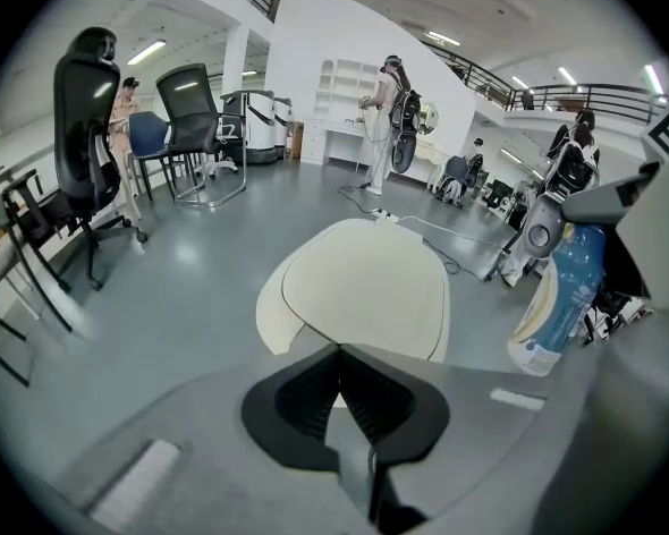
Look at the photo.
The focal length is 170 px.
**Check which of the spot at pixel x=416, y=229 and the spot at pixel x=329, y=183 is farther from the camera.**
The spot at pixel x=329, y=183, I'd say.

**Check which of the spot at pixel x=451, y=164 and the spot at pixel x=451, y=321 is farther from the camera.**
The spot at pixel x=451, y=164, I'd say.

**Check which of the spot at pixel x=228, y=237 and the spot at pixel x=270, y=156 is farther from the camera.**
The spot at pixel x=270, y=156, I'd say.

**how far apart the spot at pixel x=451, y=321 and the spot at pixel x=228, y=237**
My estimate is 1.23 m.

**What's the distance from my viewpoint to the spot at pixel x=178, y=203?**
I'd say 1.09 m.

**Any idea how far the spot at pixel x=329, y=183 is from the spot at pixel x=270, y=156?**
Close to 1.17 m.

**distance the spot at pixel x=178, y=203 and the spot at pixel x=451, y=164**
Looks like 4.09 m.

